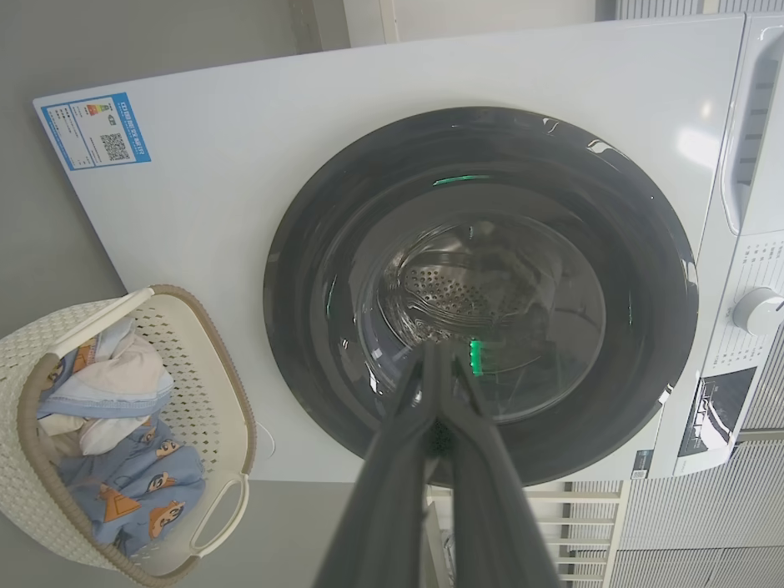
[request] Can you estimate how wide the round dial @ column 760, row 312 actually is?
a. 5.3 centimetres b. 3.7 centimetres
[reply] a.
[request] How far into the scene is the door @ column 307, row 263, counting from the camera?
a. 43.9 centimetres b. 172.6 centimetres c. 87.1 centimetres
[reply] a.
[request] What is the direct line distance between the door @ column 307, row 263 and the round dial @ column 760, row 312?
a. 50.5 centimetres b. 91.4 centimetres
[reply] a.
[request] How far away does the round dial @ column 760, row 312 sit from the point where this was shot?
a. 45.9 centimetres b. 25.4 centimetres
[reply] a.
